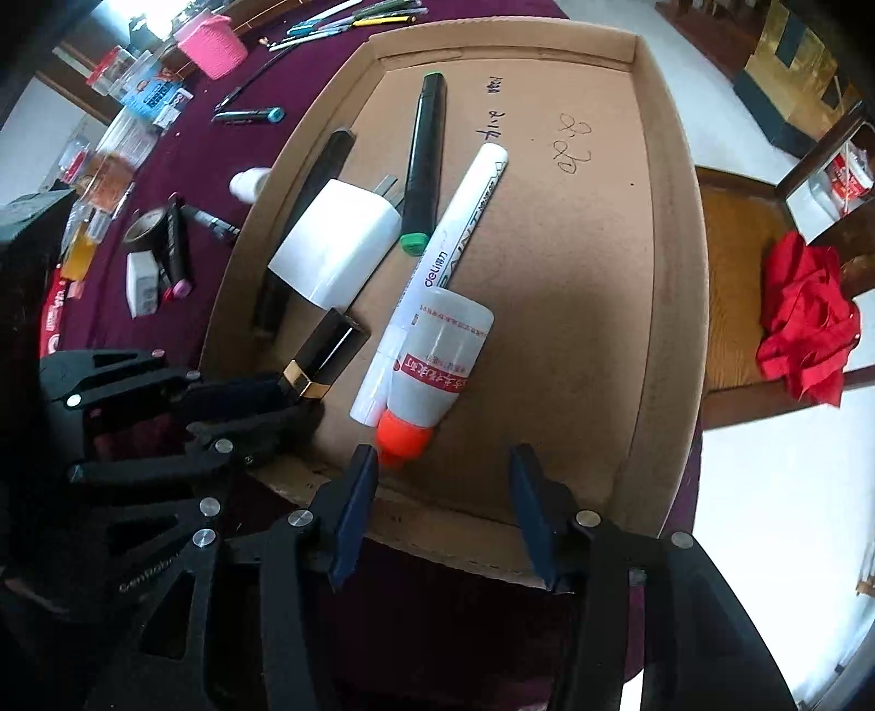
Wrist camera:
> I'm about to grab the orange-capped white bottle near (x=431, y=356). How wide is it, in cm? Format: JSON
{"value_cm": 2.6}
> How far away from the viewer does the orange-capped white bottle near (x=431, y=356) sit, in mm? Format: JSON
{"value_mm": 114}
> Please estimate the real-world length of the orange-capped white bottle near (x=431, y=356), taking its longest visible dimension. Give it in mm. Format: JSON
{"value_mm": 67}
